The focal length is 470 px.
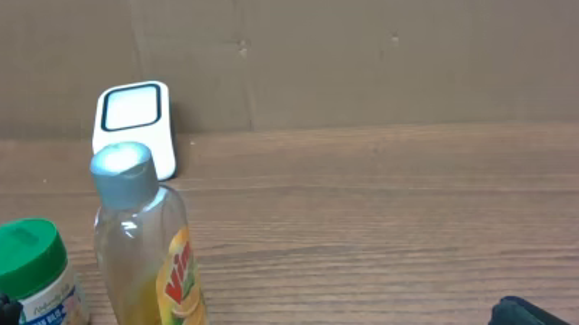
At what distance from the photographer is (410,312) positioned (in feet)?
1.106

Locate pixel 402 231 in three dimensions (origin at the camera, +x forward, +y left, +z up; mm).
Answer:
(421, -99, -61)

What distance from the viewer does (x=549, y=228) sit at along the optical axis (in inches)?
15.90

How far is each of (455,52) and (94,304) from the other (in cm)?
47.6

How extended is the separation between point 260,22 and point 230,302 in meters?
0.364

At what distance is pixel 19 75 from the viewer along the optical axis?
2.244ft

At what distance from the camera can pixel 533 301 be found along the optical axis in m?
0.337

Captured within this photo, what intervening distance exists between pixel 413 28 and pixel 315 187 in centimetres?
23.0

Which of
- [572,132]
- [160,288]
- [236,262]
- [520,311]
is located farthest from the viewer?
[572,132]

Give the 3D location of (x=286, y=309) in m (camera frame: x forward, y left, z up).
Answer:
(0.350, 0.003, -0.109)

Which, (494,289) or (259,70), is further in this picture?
(259,70)

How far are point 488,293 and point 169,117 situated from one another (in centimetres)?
38.2

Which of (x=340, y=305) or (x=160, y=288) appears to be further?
(x=340, y=305)

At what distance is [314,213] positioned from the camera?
0.459 metres

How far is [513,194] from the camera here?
17.90 inches

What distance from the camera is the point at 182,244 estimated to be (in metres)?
0.255

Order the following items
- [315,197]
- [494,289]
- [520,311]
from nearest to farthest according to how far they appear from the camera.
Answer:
[520,311], [494,289], [315,197]

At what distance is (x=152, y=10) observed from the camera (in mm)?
602

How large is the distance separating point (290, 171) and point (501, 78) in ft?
0.922

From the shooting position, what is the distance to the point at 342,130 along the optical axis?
624 mm

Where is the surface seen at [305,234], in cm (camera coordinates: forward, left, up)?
(43.0, -1.4, -6.5)

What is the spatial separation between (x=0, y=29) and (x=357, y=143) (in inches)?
21.16

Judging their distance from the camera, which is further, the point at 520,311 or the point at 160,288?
the point at 160,288
